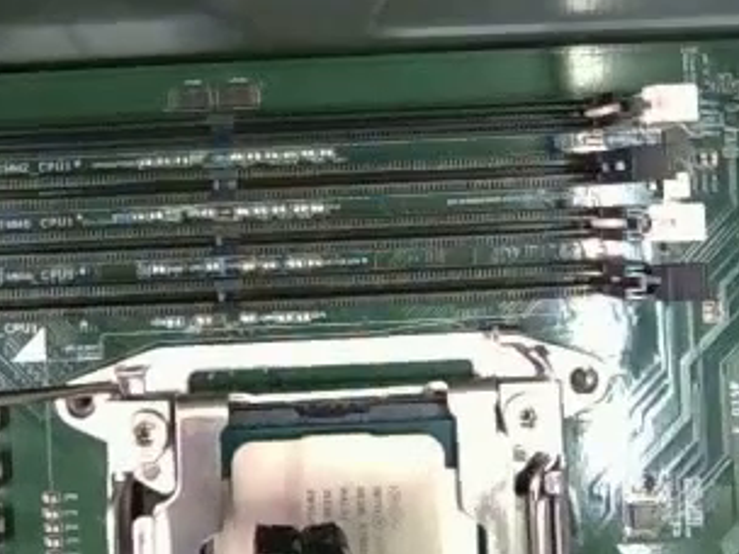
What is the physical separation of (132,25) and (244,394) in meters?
0.070

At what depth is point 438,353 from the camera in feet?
0.601

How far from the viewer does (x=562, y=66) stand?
183 mm

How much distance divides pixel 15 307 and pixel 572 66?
0.113 meters

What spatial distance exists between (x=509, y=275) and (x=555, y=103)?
0.033 m

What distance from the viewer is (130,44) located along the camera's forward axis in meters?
0.172

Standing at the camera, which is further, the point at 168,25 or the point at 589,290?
the point at 589,290

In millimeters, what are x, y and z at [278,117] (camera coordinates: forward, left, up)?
(177, 17, 30)

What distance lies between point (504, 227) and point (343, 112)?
36mm

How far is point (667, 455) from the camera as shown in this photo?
0.629 feet

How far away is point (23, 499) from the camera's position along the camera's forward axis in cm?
17.7

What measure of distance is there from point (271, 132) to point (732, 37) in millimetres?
90

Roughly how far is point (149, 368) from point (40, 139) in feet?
0.155

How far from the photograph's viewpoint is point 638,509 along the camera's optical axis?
7.53 inches

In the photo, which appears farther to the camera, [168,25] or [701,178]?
[701,178]

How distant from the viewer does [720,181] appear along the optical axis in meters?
0.190

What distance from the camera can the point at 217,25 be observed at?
163mm

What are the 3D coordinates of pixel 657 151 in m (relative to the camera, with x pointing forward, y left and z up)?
(0.168, -0.048, 0.021)

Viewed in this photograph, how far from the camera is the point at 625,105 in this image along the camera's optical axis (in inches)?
6.89

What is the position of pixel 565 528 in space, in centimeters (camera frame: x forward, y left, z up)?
(18.4, -3.4, -4.5)
